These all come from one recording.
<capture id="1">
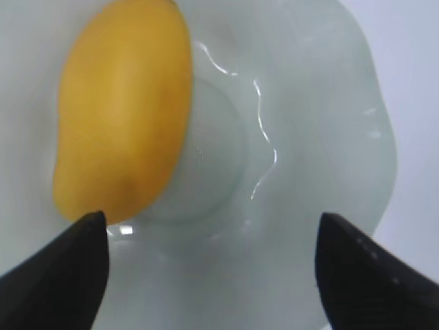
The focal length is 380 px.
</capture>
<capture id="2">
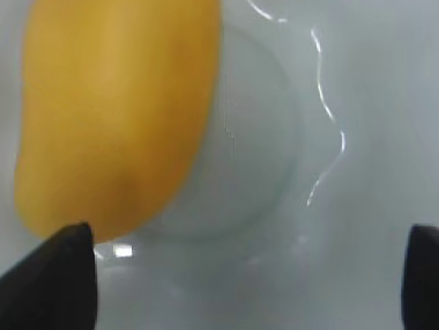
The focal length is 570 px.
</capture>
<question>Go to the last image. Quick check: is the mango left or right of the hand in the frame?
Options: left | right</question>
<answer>left</answer>
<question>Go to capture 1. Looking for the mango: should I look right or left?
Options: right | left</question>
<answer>left</answer>
